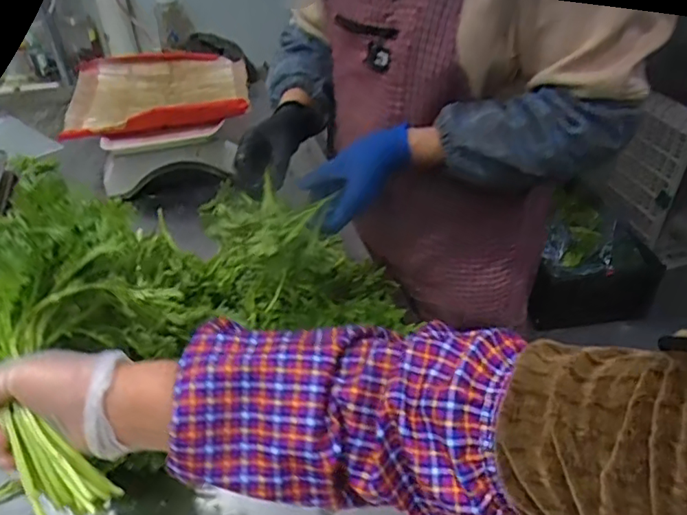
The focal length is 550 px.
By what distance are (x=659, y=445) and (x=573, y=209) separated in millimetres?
2252

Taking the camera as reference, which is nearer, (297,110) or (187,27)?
(297,110)

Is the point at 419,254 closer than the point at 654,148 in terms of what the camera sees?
Yes

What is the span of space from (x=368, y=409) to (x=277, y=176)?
0.41 metres

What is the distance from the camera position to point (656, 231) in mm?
2272

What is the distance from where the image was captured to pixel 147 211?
1.05 m

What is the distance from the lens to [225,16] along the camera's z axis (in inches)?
58.17

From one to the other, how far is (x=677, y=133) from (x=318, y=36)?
5.903ft

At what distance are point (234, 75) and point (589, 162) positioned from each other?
2.779ft

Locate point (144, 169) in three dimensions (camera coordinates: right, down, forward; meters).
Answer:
(-0.368, -0.162, 1.014)

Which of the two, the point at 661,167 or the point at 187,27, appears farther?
the point at 661,167

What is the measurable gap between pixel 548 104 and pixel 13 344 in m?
0.54

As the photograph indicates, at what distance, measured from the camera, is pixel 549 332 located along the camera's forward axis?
2038mm

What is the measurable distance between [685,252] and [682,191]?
0.883 ft

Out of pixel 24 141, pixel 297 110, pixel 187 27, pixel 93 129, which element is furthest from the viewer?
pixel 187 27

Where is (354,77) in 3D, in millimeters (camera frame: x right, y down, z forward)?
(15, -233, 708)

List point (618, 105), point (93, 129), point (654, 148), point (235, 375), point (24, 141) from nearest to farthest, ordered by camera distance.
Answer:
1. point (235, 375)
2. point (618, 105)
3. point (93, 129)
4. point (24, 141)
5. point (654, 148)

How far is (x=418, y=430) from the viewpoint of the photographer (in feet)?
1.04

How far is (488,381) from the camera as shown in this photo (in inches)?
12.04

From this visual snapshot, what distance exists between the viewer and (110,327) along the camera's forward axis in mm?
448

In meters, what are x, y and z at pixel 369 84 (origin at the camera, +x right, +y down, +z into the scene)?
(0.033, -0.214, 0.680)

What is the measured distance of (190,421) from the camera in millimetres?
333

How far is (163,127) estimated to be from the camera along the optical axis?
987 mm
